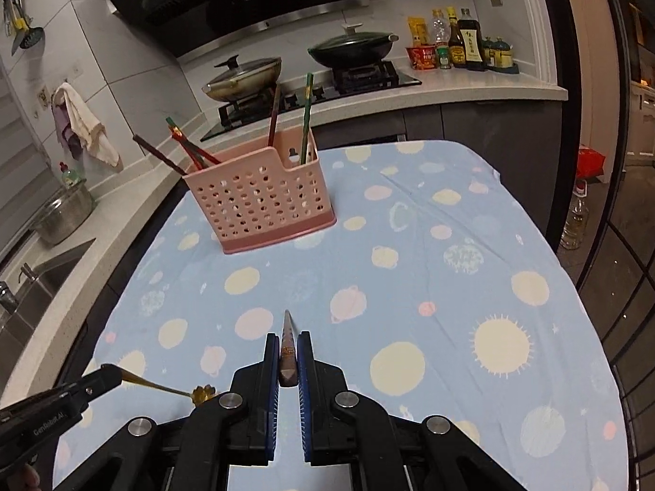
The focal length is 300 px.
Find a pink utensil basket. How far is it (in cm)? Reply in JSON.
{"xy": [257, 198], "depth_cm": 39.8}
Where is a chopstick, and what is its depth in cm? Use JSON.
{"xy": [307, 108], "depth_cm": 37.2}
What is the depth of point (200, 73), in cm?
114.2
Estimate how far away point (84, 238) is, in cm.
65.9
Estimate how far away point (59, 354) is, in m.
0.369
